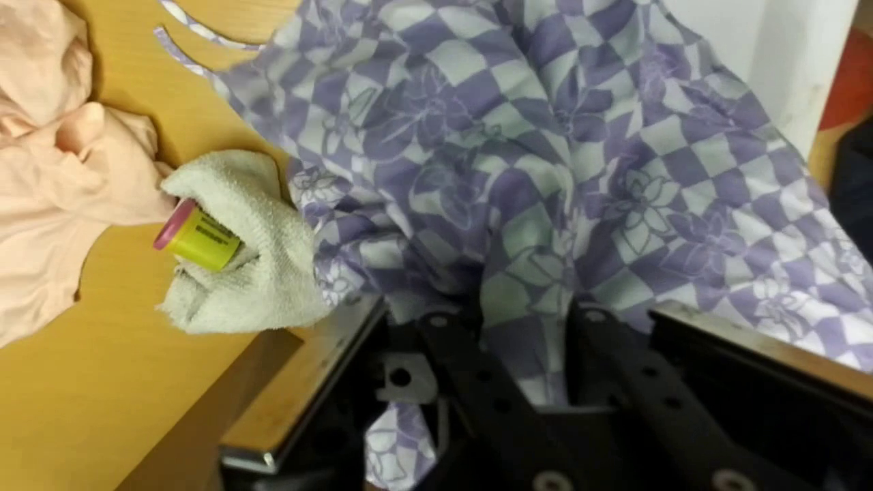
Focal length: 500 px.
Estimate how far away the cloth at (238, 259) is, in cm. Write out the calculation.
True size ≈ 15.4 cm
Opposite edges: (227, 151), (246, 331)
Size in the image = √((246 - 227)² + (331 - 151)²) = 181 px
Depth = focal length × true size / size in the image = 500 × 15.4 / 181 = 42.5 cm
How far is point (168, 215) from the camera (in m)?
0.443
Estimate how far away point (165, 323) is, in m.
0.523
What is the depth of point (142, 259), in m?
0.487
